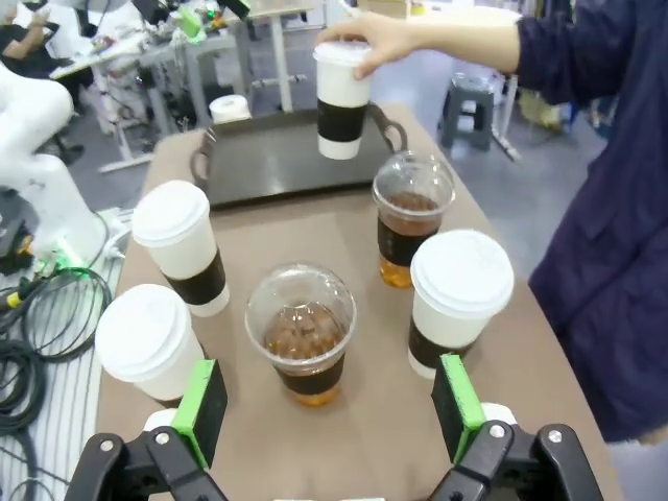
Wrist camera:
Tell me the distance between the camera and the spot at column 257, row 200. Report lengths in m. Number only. 0.61
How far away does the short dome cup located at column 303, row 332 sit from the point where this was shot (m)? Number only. 0.28
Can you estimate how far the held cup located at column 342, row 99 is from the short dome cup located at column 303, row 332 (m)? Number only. 0.34
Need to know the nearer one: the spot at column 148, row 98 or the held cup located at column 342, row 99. held cup located at column 342, row 99
